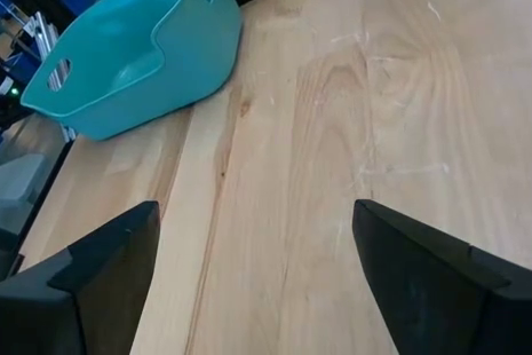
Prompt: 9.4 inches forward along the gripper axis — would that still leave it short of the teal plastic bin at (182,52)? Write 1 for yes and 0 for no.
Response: 0

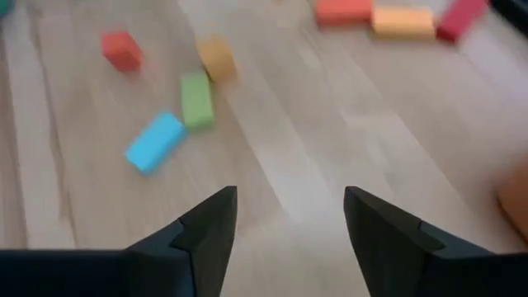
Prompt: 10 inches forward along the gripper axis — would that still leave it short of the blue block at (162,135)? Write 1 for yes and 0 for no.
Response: 0

